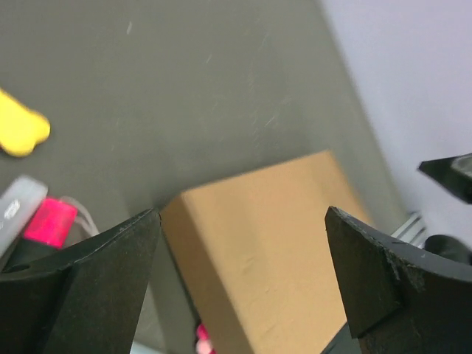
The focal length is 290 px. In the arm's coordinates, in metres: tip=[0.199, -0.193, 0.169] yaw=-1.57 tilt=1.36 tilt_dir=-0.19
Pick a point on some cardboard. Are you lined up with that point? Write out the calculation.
Cardboard: at (246, 234)
Going straight down, the gripper lands at: (131, 253)
Gap right in the image ≈ 0.082 m
Gap up in the image ≈ 0.018 m
Image right, in the arm's axes = (cos(yaw), sin(yaw)) = (cos(-1.57), sin(-1.57)) = (0.001, -1.000)
Image up, in the arm's axes = (-sin(yaw), cos(yaw)) = (1.000, 0.001)
Move = gap right * image right + gap up * image up = 0.082 * (0.001, -1.000) + 0.018 * (1.000, 0.001) = (0.018, -0.082) m
Target = tip + move = (0.199, -0.193) + (0.018, -0.082) = (0.217, -0.275) m
Distance to move = sqrt(0.018^2 + (-0.082)^2) = 0.084 m
Lined up (within 0.02 m)? 0.084 >= 0.02, so no
